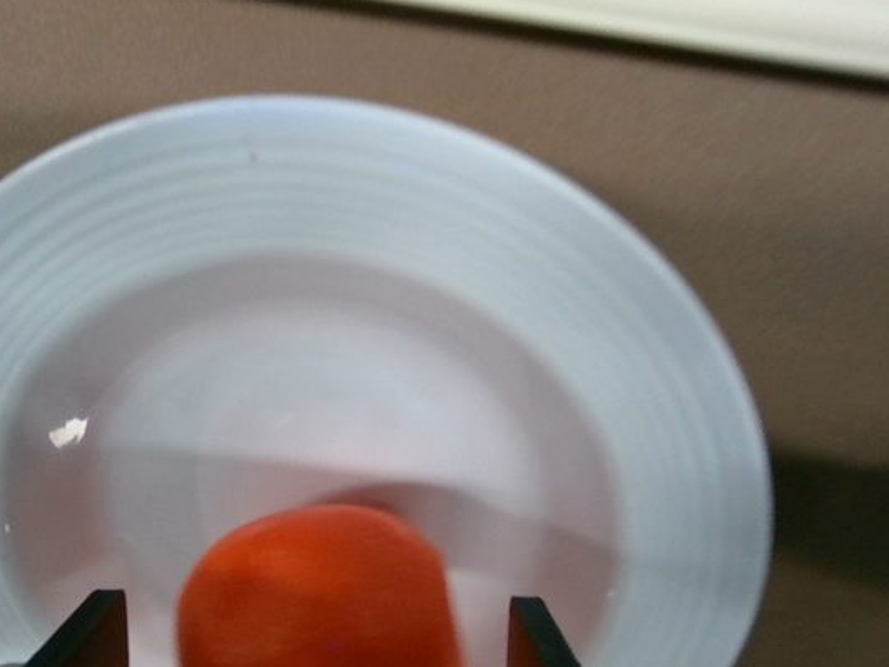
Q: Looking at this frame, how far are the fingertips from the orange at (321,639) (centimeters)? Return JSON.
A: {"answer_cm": 3.1}
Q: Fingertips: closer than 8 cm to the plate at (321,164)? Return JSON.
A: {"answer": false}
